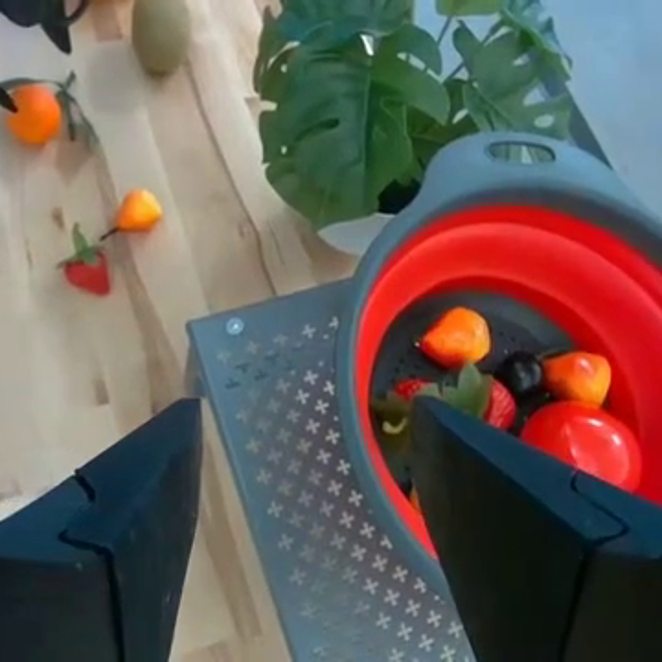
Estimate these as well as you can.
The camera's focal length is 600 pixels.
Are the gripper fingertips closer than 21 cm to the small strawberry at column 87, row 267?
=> no
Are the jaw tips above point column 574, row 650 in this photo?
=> yes
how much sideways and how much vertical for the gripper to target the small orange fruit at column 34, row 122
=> left 18.7 cm and up 4.2 cm
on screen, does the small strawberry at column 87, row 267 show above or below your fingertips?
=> above
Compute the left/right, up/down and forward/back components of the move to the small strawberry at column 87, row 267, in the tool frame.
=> left 13.7 cm, down 5.6 cm and forward 32.4 cm
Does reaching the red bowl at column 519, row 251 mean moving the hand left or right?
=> right
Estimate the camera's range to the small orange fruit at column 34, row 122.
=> about 46.2 cm
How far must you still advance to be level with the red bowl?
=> about 19.8 cm
